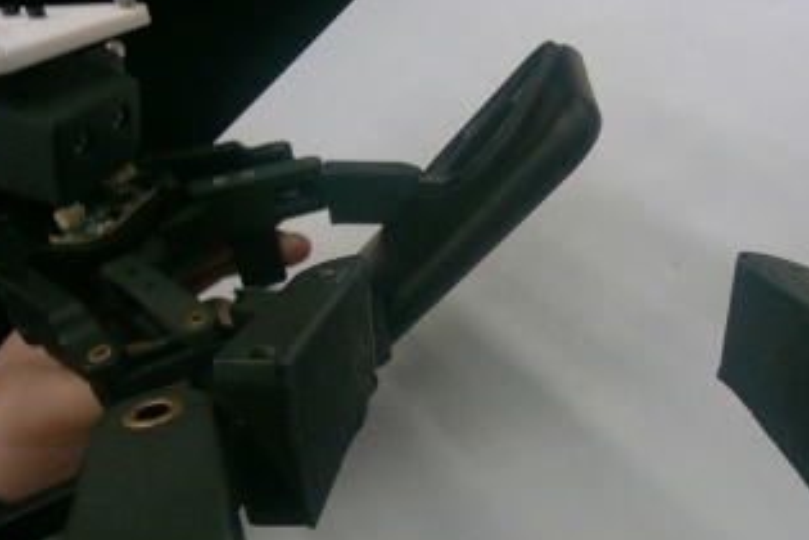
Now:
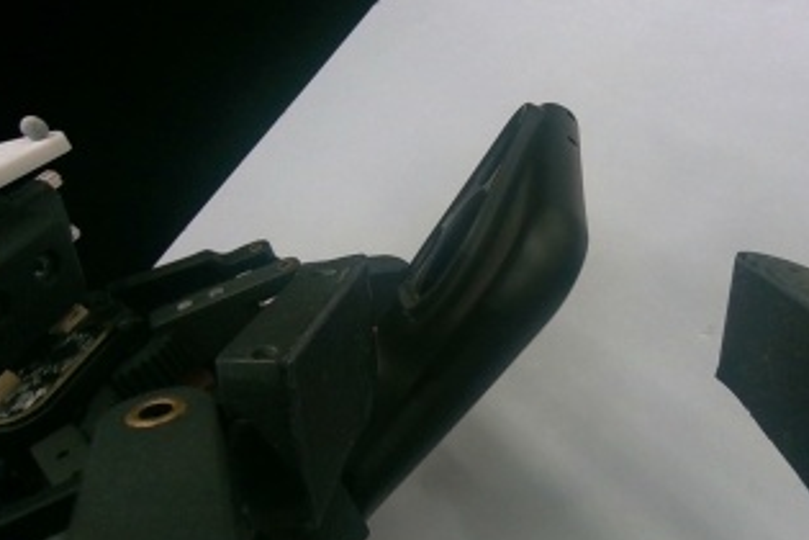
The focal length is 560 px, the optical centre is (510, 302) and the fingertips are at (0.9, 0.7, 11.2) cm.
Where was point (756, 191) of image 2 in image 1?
[720, 149]
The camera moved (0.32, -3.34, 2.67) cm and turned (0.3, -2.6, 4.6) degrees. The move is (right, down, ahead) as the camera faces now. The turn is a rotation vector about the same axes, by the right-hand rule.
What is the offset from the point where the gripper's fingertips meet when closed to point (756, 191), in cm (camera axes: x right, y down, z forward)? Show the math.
Same point in image 1: (720, 149)
Lens distortion: small
With the camera's turn undone = (720, 149) rotated by (-0.3, 2.6, -4.6) degrees = (736, 132)
Shift in y = 132 - 191 = -59 px
Pixels from centre = 132 - 302 = -170 px
Depth = (focal length · move down - pixels from centre · move ahead) / shift = (560 · (-3.34) - (-170) · 2.67) / (-59) = (-1870.4 - (-453.9)) / (-59) = -1416.5 / (-59) = 24.0 cm
Right of the camera = (x - centre x) · depth / focal length = (756 - 510) · 24.0 / 560 = 10.5 cm
Down from the camera = (y - centre y) · depth / focal length = (191 - 302) · 24.0 / 560 = -4.8 cm
From the fingertips = (right, down, depth) - fingertips = (10.5, -4.8, 24.0) - (0.9, 0.7, 11.2) = (9.6, -5.5, 12.8) cm
Would the fingertips close on that exact spot? no
